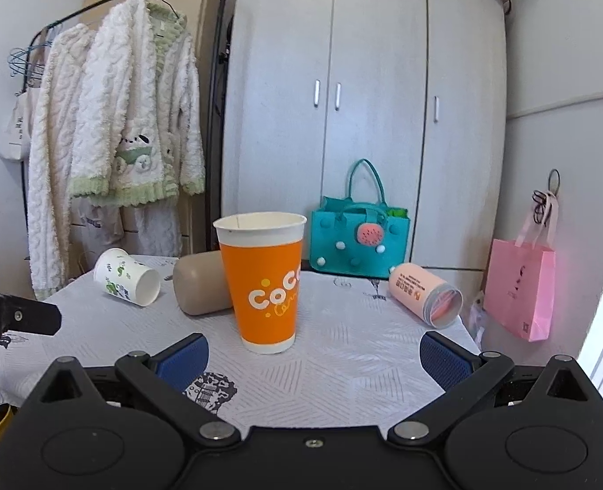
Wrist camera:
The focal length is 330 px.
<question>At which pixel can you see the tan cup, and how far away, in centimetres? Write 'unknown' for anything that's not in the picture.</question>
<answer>(x=201, y=282), 36.9 centimetres</answer>
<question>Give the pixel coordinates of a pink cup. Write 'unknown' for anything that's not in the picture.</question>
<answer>(x=426, y=300)</answer>
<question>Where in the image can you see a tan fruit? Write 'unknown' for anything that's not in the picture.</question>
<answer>unknown</answer>
